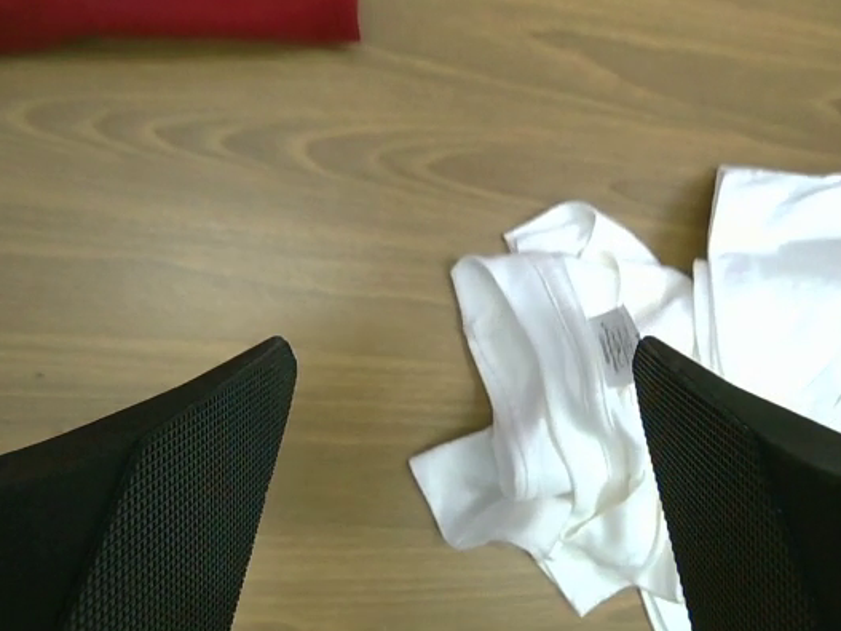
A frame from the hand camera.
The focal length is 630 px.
How much does the wrist need to advance for the fingertips to be even with the white cloth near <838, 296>? It's 8.3cm.
How much does the wrist need to advance for the fingertips to be even with the size label? It's 5.7cm.
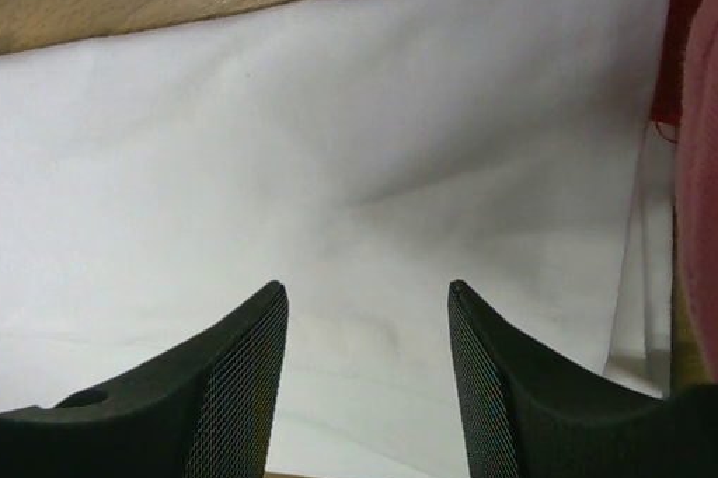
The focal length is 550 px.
How much does the wrist need to advance for the fingertips to be even with the white garment near <362, 150>? It's 4.5cm.
